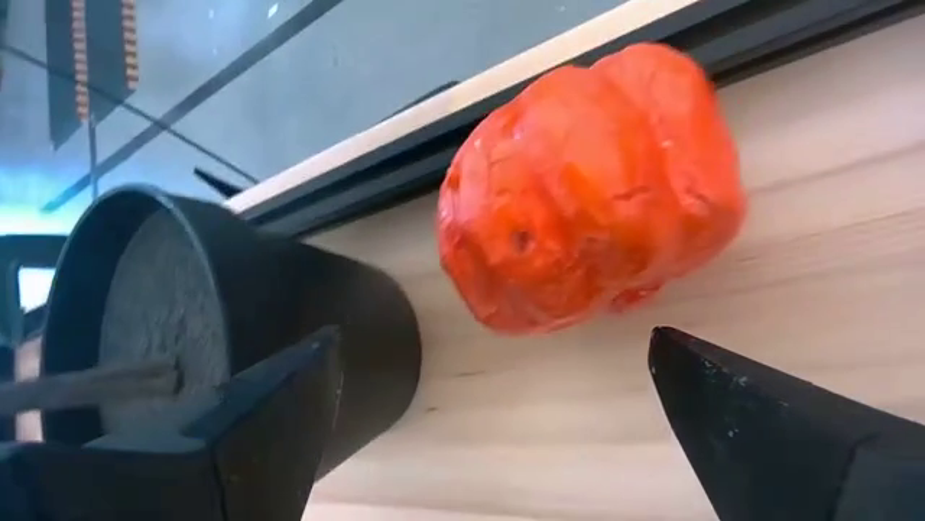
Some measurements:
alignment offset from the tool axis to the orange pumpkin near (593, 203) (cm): right: 2; up: 3
